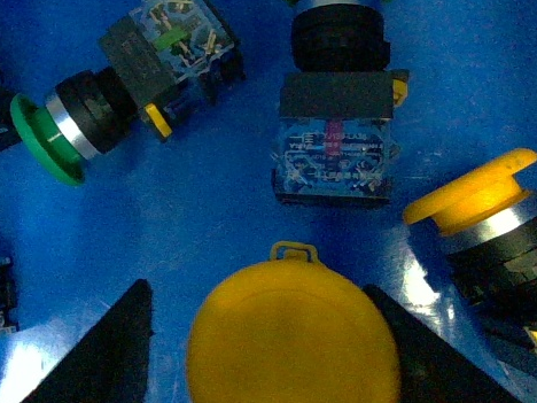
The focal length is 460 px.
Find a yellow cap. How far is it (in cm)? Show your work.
Location: (294, 371)
Edges: (187, 353), (396, 353)
Size in the image = 396 - 187 = 209 px
Actual size: about 3.8 cm
Depth = focal length * actual size / size in the image = 460 * 3.8 / 209 = 8.4 cm
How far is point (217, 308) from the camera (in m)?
0.088
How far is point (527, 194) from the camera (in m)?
0.122
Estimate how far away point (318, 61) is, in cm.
14.9
